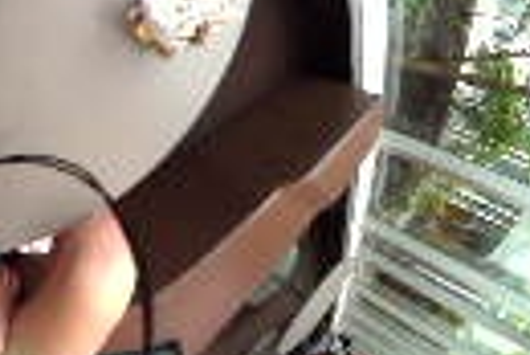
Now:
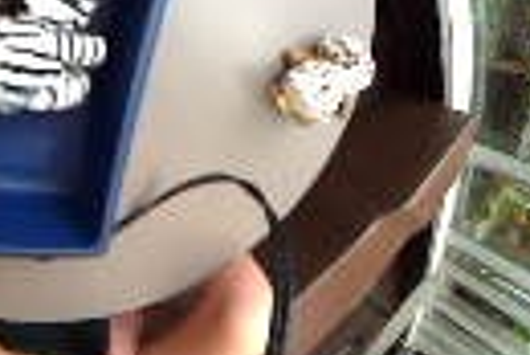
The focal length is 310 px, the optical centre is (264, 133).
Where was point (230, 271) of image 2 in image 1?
[90, 223]
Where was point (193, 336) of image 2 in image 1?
[55, 300]
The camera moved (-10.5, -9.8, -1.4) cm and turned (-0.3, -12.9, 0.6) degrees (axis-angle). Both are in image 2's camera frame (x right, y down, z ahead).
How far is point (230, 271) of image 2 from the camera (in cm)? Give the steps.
In image 1: (90, 223)
Lens distortion: too large to triangulate
Depth ≈ 50.9 cm
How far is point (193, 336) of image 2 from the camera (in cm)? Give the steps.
In image 1: (55, 300)
Lens distortion: too large to triangulate
Depth ≈ 45.4 cm
